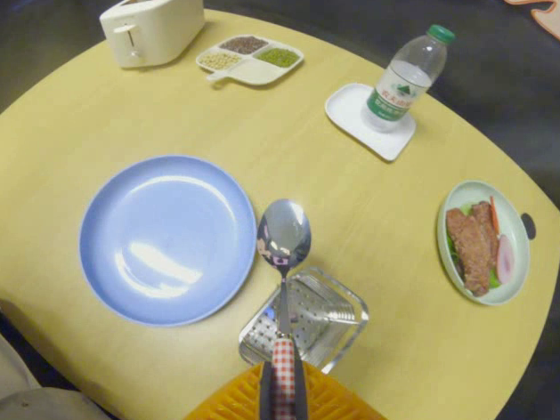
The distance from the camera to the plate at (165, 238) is 0.321 meters.
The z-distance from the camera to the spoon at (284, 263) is 0.195 meters.
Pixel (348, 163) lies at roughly 0.389 meters from the camera.
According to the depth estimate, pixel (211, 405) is 0.086 meters from the camera.
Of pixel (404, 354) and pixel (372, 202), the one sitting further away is pixel (372, 202).
